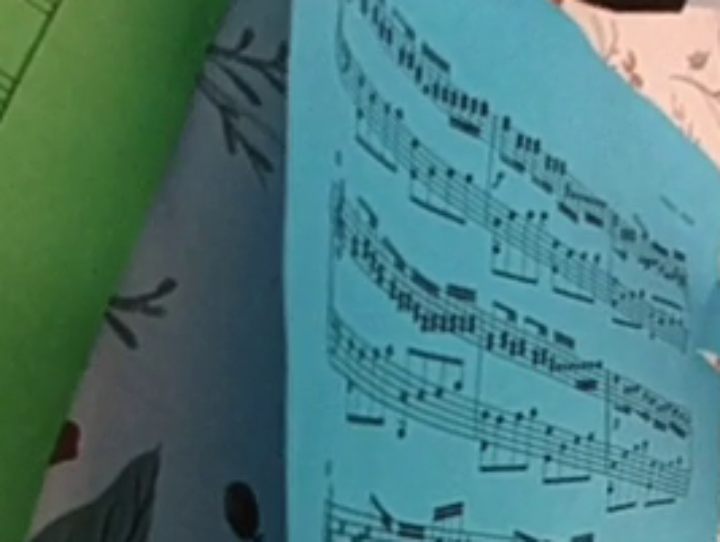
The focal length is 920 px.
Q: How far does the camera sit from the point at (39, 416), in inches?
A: 3.8 in
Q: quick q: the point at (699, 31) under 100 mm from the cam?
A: no
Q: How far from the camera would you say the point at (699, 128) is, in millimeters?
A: 281 mm
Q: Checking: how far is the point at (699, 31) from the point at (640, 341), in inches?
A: 5.4 in
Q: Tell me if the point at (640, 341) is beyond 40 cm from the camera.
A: no
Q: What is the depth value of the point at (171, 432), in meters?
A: 0.110 m
